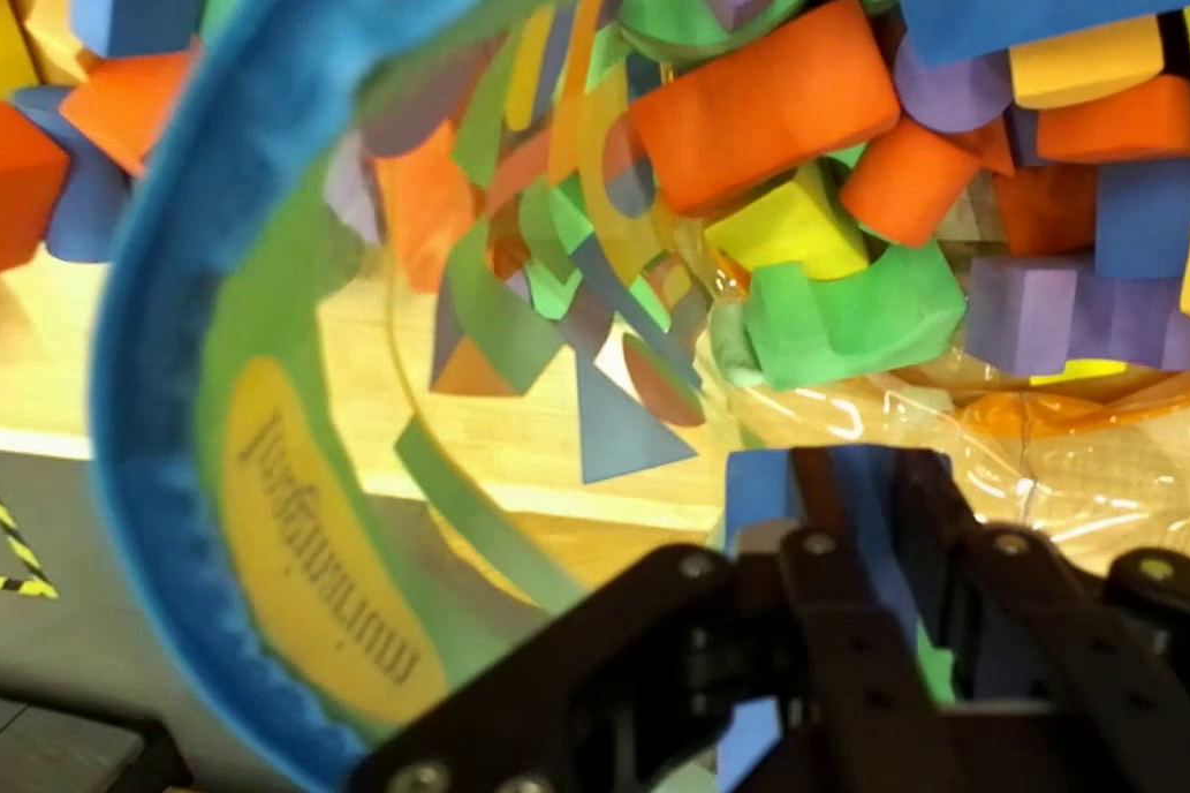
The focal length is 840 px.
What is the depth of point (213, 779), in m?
2.503
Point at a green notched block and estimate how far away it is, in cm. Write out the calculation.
Position in the image: (855, 316)
Edge pixels: (743, 334), (964, 298)
Size in pixels = √((964 − 743)² + (334 − 298)²) = 224 px
True size ≈ 8.4 cm
Distance from the camera = focal length × true size / size in pixels = 840 × 8.4 / 224 = 31.5 cm
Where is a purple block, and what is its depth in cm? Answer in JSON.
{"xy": [1020, 312], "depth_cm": 28.0}
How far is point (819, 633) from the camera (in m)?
0.098
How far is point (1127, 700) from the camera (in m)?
0.087
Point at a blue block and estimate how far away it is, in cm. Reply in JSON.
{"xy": [758, 480], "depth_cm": 16.5}
